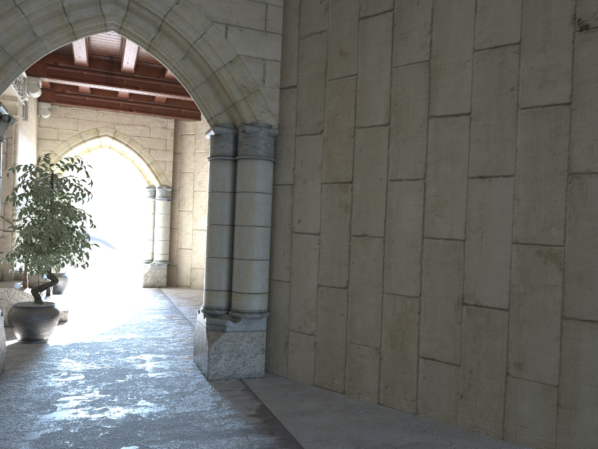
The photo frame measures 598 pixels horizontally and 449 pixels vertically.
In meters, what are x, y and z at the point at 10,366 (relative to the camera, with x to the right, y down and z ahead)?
(-2.03, 0.83, 3.64)

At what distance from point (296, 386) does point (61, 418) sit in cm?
144

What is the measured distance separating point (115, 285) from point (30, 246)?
490 cm

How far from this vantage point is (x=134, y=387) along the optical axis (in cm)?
327

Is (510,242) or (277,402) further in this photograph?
(277,402)

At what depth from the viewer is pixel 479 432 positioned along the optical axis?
8.98 ft

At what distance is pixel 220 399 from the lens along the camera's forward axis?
10.2ft

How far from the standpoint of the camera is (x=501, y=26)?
268 cm

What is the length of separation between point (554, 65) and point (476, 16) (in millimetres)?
527

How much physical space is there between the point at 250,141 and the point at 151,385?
1.74 metres

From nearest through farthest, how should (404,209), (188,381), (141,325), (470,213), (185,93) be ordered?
(470,213), (404,209), (188,381), (141,325), (185,93)

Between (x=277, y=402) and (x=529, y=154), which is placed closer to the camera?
(x=529, y=154)

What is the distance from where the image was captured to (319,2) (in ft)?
11.4

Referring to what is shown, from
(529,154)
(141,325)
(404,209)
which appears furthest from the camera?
(141,325)

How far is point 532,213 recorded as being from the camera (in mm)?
2574

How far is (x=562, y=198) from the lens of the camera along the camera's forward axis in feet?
8.16

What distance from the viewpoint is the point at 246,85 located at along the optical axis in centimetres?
353

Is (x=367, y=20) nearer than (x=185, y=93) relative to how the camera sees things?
Yes

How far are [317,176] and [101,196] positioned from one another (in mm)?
8042

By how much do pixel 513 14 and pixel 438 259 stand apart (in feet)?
4.34

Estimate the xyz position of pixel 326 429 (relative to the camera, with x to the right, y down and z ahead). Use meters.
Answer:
(0.14, 0.94, 2.70)

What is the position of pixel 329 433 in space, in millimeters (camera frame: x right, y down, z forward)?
(157, 945, 2646)

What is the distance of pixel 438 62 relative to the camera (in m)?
2.91
